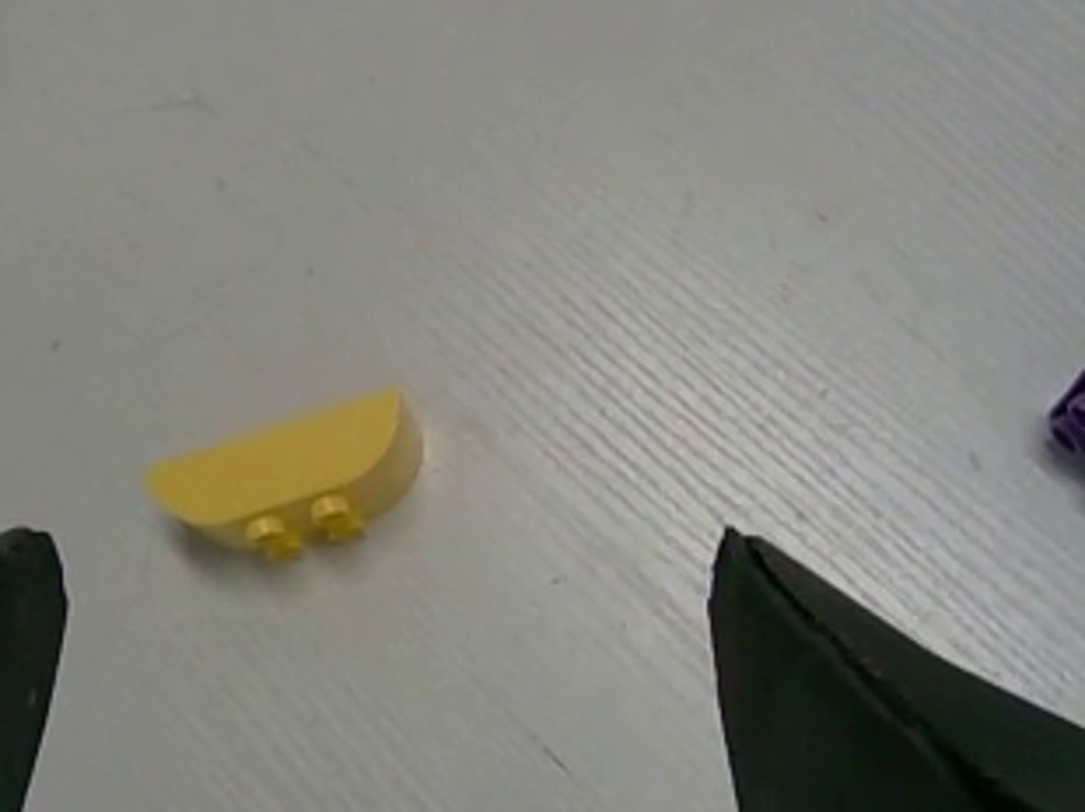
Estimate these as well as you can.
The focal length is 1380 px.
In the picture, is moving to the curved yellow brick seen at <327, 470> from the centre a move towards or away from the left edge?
Towards
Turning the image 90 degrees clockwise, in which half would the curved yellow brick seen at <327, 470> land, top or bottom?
Top
